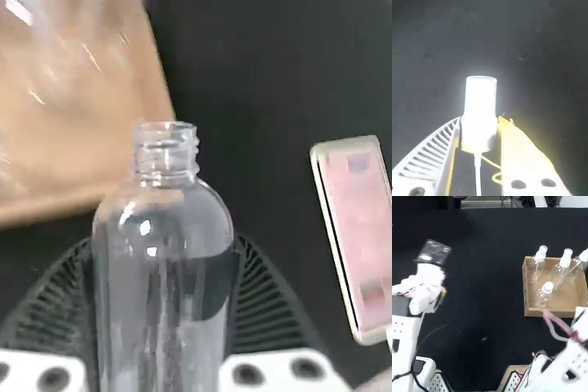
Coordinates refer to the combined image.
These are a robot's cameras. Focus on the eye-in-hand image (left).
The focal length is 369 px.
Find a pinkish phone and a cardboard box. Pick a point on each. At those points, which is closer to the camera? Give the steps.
Pinkish phone: pixel (362, 237), depth ≈ 32.9 cm
Cardboard box: pixel (45, 163), depth ≈ 26.4 cm
Compare the depths: 26.4 < 32.9
Closer to the camera: cardboard box
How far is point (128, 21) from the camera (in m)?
0.298
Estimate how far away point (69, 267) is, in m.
0.112
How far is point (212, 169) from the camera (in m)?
0.298
